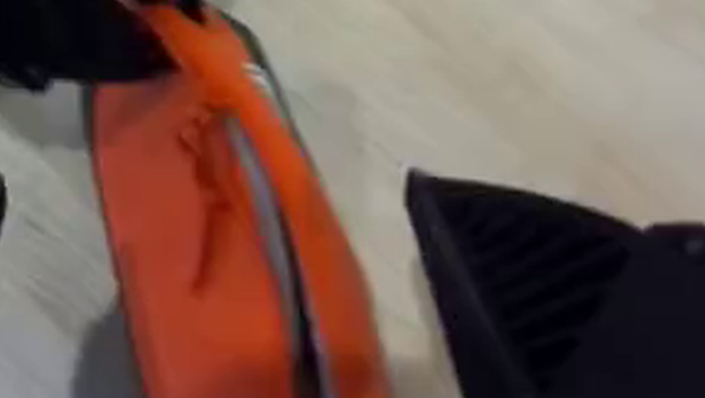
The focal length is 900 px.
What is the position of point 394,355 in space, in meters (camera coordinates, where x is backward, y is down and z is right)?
(-0.365, 0.060, 0.015)

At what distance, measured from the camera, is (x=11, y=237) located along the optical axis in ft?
1.183

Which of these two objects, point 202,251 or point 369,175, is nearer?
point 202,251

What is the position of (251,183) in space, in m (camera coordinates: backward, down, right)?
(-0.282, -0.005, -0.032)

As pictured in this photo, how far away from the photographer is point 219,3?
0.384 meters

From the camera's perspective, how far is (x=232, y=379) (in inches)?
10.97

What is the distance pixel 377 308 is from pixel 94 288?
11.4cm

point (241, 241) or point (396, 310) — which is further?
point (396, 310)

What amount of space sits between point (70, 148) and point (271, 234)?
13.5cm

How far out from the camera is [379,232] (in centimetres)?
37.2

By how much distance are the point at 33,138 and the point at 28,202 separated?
0.028m

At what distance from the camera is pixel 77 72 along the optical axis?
0.258m

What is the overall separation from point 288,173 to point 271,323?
0.046 meters

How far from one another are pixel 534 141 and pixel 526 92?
21 mm

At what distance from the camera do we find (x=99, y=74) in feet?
0.879

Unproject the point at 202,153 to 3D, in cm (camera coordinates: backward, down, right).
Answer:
(-28.8, -1.4, -4.8)

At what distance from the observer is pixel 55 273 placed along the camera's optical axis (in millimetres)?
360

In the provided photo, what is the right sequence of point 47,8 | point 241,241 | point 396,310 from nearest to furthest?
point 47,8 → point 241,241 → point 396,310

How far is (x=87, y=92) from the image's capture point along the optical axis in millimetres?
370

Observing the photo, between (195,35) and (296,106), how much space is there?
9.7 cm

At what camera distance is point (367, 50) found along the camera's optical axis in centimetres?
38.4

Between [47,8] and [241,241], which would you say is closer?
[47,8]

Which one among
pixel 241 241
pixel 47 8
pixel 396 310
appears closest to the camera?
pixel 47 8
